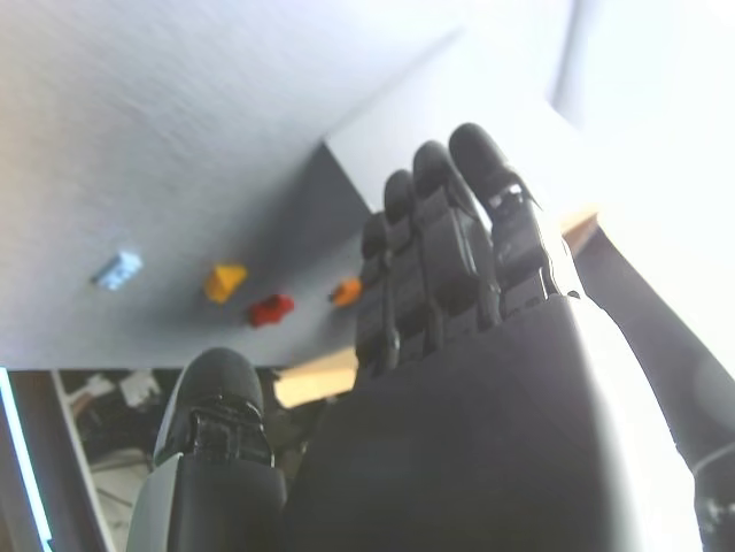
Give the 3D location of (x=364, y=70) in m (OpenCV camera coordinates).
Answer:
(-0.021, -0.160, 0.272)

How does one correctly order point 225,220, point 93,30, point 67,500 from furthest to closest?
point 67,500 → point 225,220 → point 93,30

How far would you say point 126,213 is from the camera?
0.266m

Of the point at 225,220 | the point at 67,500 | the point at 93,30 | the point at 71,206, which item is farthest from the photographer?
the point at 67,500

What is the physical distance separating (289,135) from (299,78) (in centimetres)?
4.5

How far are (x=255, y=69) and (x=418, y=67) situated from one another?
5.06 inches

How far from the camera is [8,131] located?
183mm

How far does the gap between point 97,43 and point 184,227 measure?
5.91 inches

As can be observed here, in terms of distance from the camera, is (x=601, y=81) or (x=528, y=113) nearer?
(x=528, y=113)

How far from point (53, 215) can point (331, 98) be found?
0.650 feet

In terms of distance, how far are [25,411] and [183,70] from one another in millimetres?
593

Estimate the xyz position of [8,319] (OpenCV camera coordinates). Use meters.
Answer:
(-0.298, 0.020, 0.286)

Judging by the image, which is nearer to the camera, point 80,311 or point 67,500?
point 80,311

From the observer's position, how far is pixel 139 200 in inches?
10.33

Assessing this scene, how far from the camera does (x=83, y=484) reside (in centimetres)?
52.7

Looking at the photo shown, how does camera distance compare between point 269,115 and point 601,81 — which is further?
point 601,81

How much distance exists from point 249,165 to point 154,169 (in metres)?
0.065

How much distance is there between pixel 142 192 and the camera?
258 millimetres

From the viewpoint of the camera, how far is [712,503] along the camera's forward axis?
0.447 m

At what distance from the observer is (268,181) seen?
1.030 ft

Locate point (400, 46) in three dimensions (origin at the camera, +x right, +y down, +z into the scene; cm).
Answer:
(0.5, -17.7, 27.1)

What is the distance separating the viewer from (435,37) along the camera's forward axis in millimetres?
281

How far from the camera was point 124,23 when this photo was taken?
17.4 centimetres
